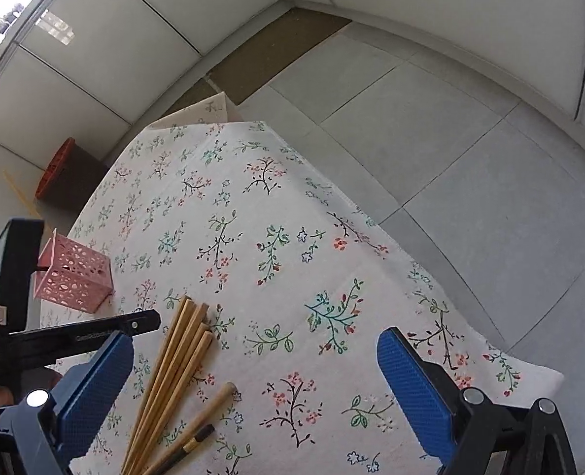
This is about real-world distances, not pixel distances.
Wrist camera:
Report the point-to-point distance between pixel <191, 449> and pixel <202, 4>.
125.0 cm
nearer the camera? pixel <490, 374> or pixel <490, 257>
Pixel <490, 374>
From where this photo was taken, how far away is pixel <157, 194>?
39.5 cm
Judge whether pixel <122, 14> lies more than 58 cm away from the camera. Return a boolean.
True
Let me know the depth of pixel <202, 4>.
84.2 cm
Identify whichever of pixel <191, 449> and pixel <2, 253> lies farther from the camera.
Pixel <191, 449>
Roughly how far is pixel <490, 257> from pixel <122, 14> in the actual scene?
124.0 cm
